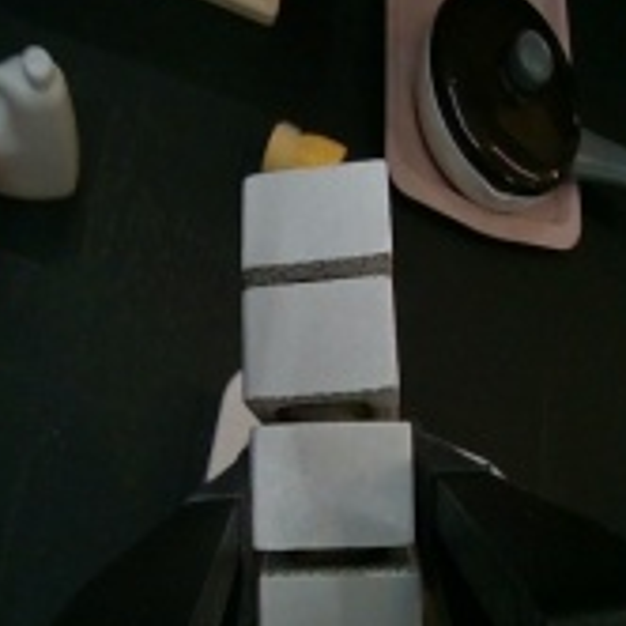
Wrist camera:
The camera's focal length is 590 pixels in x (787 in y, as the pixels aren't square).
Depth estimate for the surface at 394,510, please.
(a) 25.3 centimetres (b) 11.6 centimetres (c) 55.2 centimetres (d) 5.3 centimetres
b
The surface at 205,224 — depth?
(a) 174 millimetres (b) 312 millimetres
b
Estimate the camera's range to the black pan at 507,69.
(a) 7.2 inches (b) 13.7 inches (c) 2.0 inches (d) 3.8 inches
b
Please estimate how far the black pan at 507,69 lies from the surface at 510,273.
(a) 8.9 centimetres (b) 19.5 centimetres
a
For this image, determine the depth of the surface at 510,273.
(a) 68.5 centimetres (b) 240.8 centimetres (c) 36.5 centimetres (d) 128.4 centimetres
c
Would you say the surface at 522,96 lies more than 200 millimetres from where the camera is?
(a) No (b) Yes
b
